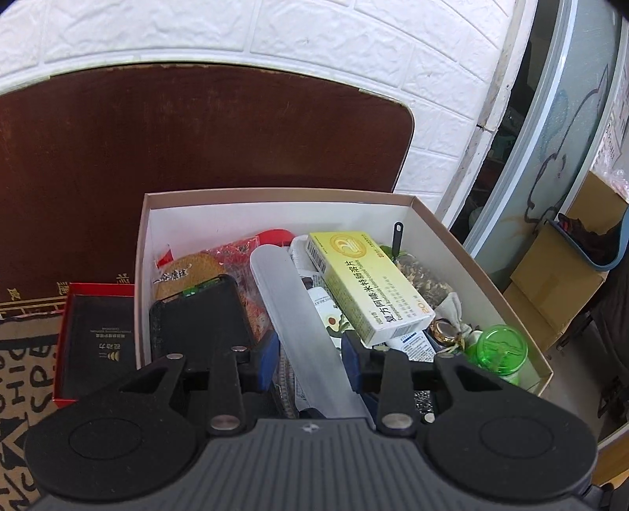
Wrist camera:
[request] Length of the straight line joining the black case at <201, 318> and the green-capped bottle at <501, 350>? Report lengths in inches. Answer in a sentence.
[reply] Going straight from the black case at <201, 318> to the green-capped bottle at <501, 350> covers 8.6 inches.
[request] Work out how far the yellow-white medicine carton at <366, 283> is from the camera's viewpoint. Report lengths in inches. Answer in a sentence.
[reply] From the lens, the yellow-white medicine carton at <366, 283> is about 8.8 inches away.
[request] What is the direct line distance between the frosted white plastic case at <299, 322> and the black insert at <94, 342>? Report lengths in inches. Answer in a sentence.
[reply] distance from the frosted white plastic case at <299, 322> to the black insert at <94, 342> is roughly 7.9 inches
[request] which is nearer, the cardboard box at <483, 278> or the surface at <211, 109>
Answer in a sentence.
[reply] When the cardboard box at <483, 278> and the surface at <211, 109> are compared by distance to the camera, the closer is the surface at <211, 109>.
[request] the depth at the dark brown board at <197, 138>? Report lengths in inches. Answer in a sentence.
[reply] The camera sees the dark brown board at <197, 138> at a depth of 8.2 inches.
[request] I'm checking: the snack packet at <197, 271> further than 3.4 inches from the camera?
[reply] Yep.
